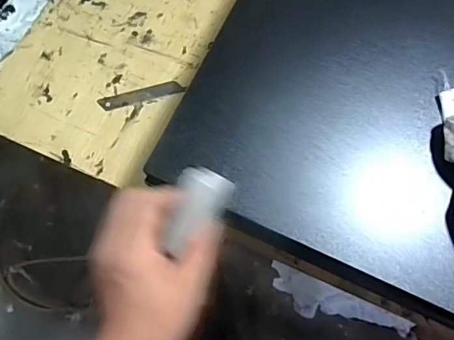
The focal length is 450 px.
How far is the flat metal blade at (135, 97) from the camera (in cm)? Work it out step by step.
Endpoints: (100, 107), (184, 86)
Physical size ~ 10.3 cm
Size in pixels = sqrt((184 - 100)**2 + (107 - 86)**2) = 87 px
Depth = focal length * physical size / size in pixels = 450 * 10.3 / 87 = 53.3 cm
